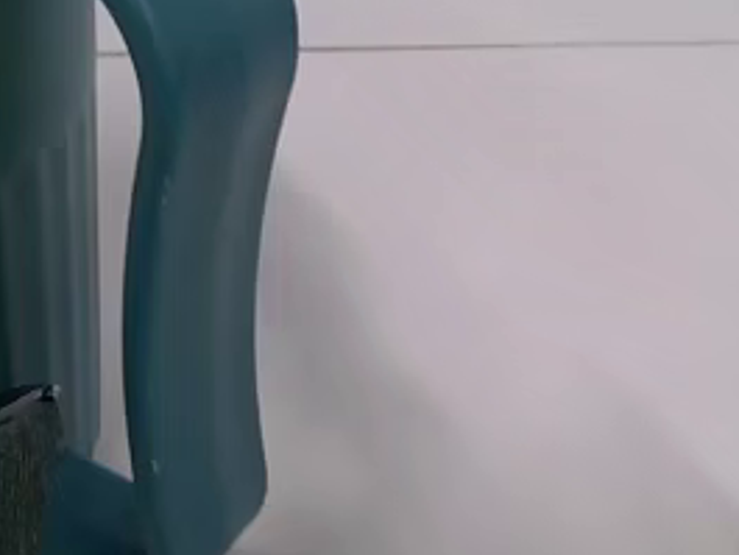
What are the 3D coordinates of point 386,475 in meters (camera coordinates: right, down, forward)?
(0.002, 0.029, 0.160)

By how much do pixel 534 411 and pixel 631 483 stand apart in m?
0.02

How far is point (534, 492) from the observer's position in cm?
16.2

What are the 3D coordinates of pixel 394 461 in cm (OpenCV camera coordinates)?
(0.4, 2.8, 16.4)

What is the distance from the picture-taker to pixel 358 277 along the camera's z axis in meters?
0.20

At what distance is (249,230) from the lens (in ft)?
0.35

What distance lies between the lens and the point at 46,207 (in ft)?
0.38

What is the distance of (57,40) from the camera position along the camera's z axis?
10.6 centimetres

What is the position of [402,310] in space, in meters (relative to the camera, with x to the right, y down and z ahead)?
(0.006, 0.006, 0.195)

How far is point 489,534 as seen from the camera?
15.3cm

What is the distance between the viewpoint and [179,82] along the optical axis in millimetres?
84

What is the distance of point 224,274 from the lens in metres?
0.10

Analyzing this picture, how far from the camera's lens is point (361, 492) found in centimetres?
15.7
